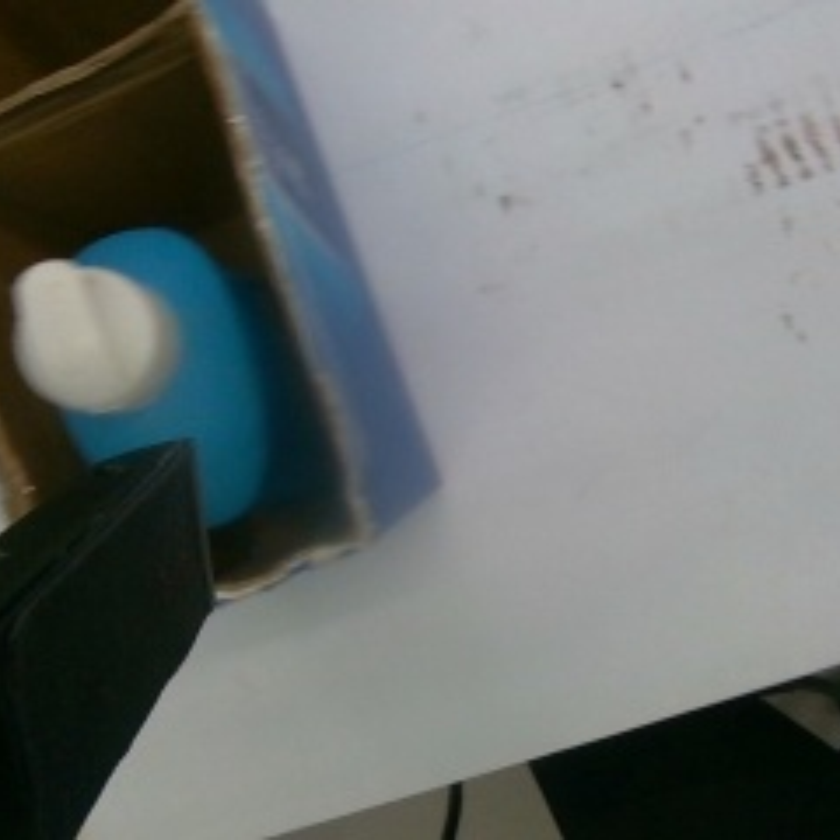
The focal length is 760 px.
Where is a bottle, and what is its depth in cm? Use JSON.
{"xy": [141, 348], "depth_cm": 17.4}
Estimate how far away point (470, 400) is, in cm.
36.2
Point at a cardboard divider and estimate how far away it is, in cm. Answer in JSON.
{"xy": [82, 159], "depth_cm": 24.7}
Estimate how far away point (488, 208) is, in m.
0.359
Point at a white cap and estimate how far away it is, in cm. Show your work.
Pixel: (92, 330)
Edge pixels: (94, 271), (94, 411)
Span in the image = 411 - 271 = 140 px
Actual span: about 3.1 cm
Depth = focal length * actual span / span in the image = 760 * 3.1 / 140 = 16.8 cm
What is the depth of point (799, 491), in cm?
35.9
